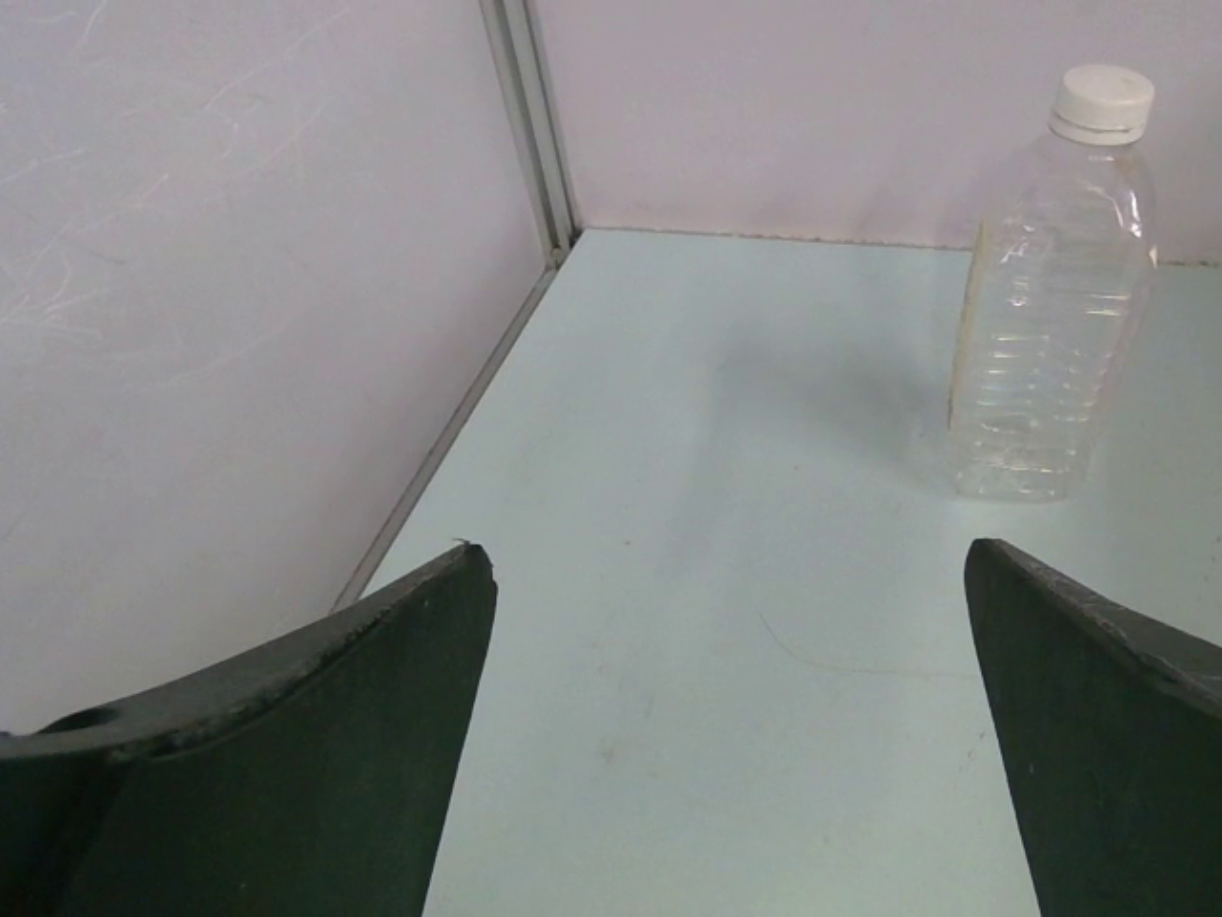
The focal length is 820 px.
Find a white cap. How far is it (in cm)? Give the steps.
Position in the image: (1102, 96)
Opposite edges: (1058, 94), (1147, 116)
Span in pixels = √((1147 − 1058)² + (116 − 94)²) = 92 px
Actual span ≈ 3.8 cm
Depth = focal length × actual span ÷ span in pixels = 820 × 3.8 ÷ 92 = 33.9 cm
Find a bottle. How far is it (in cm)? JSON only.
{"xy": [1064, 262], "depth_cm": 37.7}
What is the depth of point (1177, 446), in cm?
51.3
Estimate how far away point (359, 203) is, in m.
0.504
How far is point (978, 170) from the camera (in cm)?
65.1
